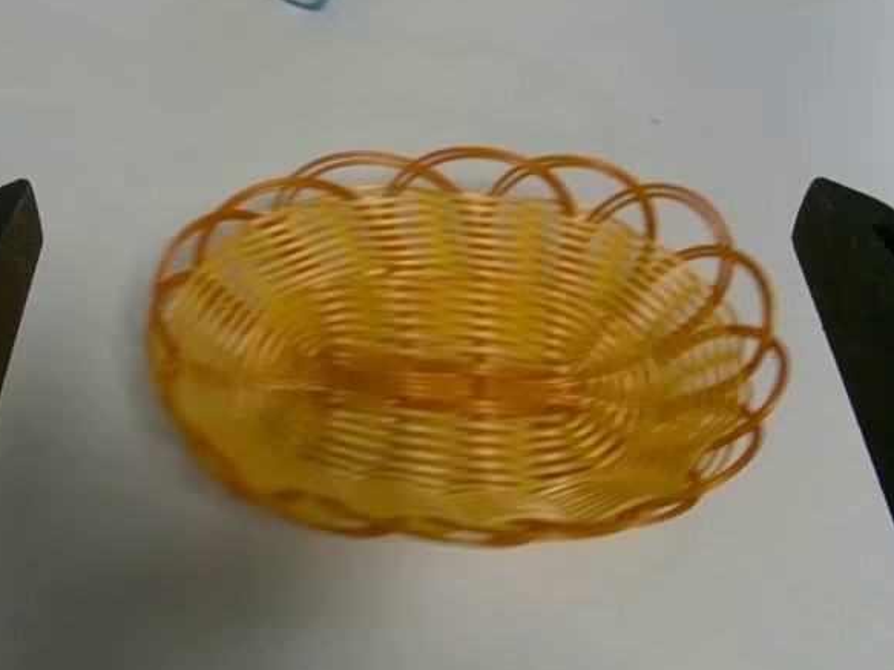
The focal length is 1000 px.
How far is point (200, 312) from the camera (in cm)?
30.1
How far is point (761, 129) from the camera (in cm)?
37.8
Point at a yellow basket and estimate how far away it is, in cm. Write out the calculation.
Pixel: (468, 348)
Opposite edges: (147, 320), (788, 371)
Span in pixels = √((788 - 147)² + (371 - 320)²) = 643 px
Real span ≈ 20.9 cm
Distance from the camera = focal length · real span / span in pixels = 1000 · 20.9 / 643 = 32.5 cm
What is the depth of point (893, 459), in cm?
9.6
